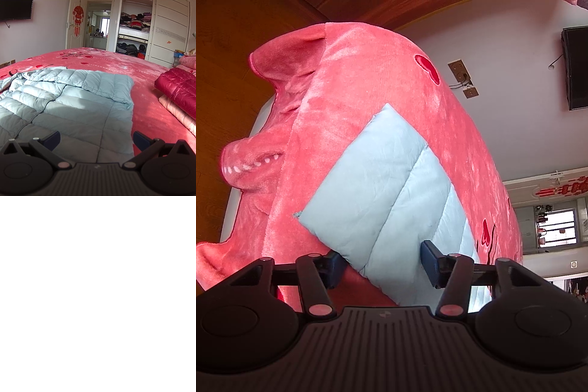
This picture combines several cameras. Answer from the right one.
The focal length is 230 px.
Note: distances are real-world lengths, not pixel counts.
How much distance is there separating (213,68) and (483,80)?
131.7 cm

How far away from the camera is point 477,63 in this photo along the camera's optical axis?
1011 mm

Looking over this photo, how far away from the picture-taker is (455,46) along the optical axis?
0.933 m

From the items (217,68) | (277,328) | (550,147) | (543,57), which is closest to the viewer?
(277,328)

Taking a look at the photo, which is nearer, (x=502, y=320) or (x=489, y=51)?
(x=502, y=320)

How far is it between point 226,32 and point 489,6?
42.27 inches

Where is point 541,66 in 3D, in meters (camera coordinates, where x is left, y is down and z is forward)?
(-0.837, -0.706, 0.899)

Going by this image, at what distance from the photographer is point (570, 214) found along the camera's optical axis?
2737 mm

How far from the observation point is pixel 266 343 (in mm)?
42

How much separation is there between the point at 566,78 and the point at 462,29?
0.716m

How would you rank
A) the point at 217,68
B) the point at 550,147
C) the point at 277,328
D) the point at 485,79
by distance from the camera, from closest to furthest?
the point at 277,328 < the point at 217,68 < the point at 485,79 < the point at 550,147

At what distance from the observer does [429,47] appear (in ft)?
3.188

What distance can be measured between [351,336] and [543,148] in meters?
2.087

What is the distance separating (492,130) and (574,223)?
2548mm

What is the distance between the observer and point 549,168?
188.9cm

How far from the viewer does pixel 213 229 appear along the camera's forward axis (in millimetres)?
591

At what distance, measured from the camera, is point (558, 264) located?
6.715 feet

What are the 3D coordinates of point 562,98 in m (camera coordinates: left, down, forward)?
(-1.113, -0.615, 1.069)

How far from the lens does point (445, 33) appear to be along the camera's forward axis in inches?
34.28

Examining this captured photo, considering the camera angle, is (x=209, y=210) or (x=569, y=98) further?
(x=569, y=98)

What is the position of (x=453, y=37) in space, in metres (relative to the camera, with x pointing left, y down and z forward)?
(-0.304, -0.770, 0.887)

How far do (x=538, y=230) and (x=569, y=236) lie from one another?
571 mm

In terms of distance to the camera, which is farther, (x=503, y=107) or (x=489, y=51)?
(x=503, y=107)
